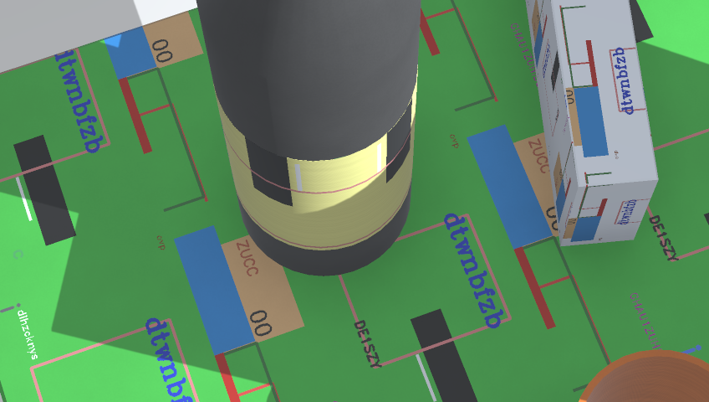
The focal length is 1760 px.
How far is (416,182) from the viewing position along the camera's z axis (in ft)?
2.948

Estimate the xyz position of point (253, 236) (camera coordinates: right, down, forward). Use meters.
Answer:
(-0.050, 0.018, 0.879)

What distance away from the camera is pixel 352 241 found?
840mm

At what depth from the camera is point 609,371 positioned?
2.459 feet

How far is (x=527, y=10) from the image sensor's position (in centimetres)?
92.7

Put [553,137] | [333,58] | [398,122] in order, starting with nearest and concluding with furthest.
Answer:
[333,58]
[398,122]
[553,137]

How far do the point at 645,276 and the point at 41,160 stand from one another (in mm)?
314

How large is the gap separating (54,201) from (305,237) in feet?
0.486

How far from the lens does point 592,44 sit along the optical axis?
83.1 centimetres

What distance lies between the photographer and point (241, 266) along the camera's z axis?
88.4cm

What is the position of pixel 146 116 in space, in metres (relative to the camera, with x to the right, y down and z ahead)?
(-0.108, -0.044, 0.913)

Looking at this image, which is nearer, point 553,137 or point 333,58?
point 333,58

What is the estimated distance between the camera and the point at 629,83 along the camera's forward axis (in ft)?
2.702

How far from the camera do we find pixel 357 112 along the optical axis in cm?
69.9

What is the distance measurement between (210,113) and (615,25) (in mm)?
218

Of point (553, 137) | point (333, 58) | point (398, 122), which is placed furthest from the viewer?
point (553, 137)

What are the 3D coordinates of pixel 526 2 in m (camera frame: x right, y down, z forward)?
(0.091, -0.105, 0.931)

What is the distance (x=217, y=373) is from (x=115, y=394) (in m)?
0.051

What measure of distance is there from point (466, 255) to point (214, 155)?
0.140m

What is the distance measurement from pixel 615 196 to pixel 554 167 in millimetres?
62

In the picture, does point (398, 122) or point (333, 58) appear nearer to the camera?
point (333, 58)

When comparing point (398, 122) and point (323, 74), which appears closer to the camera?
point (323, 74)

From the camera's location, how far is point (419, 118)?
911 mm
